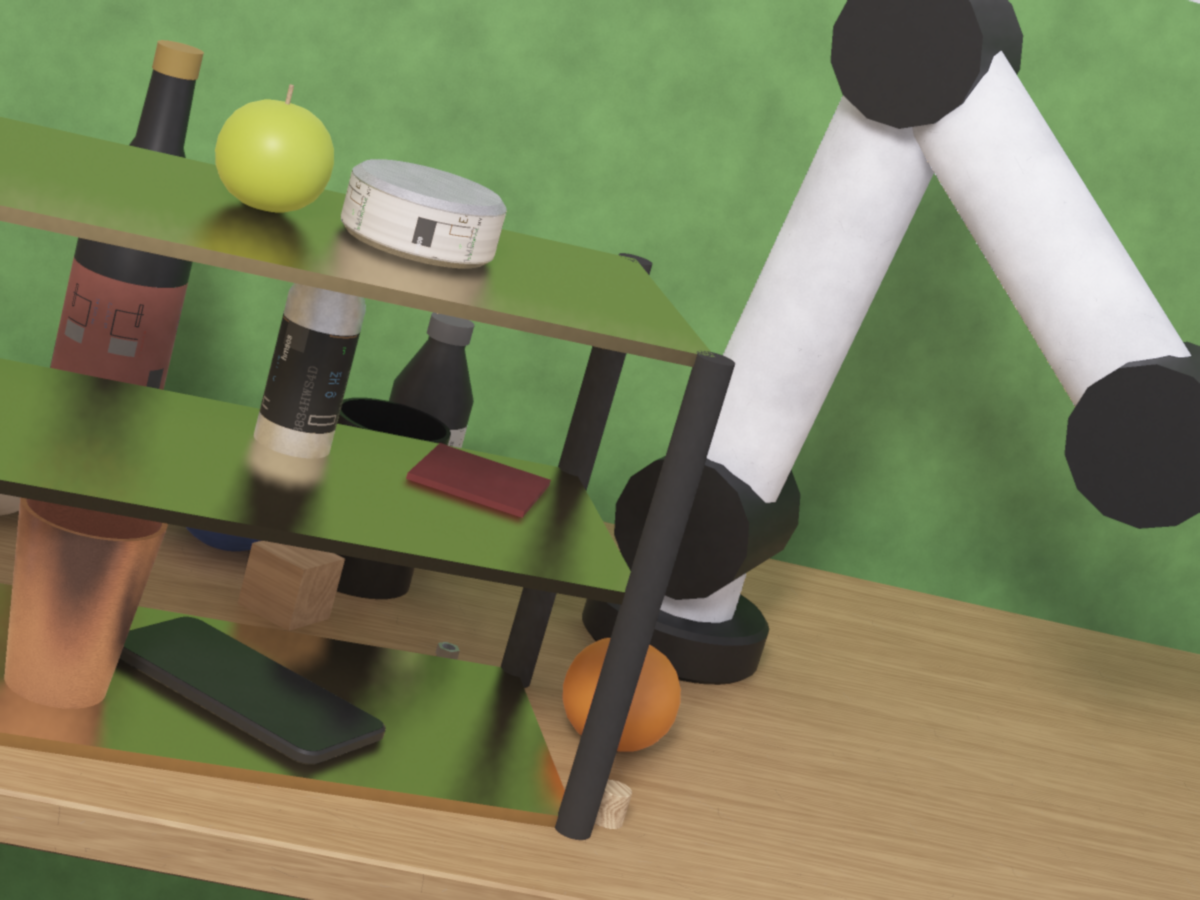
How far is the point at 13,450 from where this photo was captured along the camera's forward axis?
3.856 feet

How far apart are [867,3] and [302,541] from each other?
1.619ft

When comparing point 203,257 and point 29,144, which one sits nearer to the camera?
point 203,257

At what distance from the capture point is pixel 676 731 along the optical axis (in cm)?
143.7

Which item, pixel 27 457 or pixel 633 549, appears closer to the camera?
pixel 27 457

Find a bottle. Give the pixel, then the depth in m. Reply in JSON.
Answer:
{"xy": [309, 371], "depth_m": 1.269}

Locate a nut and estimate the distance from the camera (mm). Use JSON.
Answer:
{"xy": [447, 650], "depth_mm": 1441}

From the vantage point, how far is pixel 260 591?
4.679ft

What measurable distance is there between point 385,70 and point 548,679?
548 millimetres

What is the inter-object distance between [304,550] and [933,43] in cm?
49.4

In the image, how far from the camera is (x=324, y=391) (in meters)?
1.276

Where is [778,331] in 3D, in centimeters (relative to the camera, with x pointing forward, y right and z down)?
(146.5, 11.3, -7.5)

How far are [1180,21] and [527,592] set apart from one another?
775mm

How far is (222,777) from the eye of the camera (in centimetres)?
121.5

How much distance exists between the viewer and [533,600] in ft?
4.646

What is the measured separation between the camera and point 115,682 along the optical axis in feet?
4.166

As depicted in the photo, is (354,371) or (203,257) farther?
(354,371)

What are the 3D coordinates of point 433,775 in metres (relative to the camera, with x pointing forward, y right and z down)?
(1.270, -0.092, 0.179)

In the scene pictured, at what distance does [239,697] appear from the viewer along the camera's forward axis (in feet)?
4.185
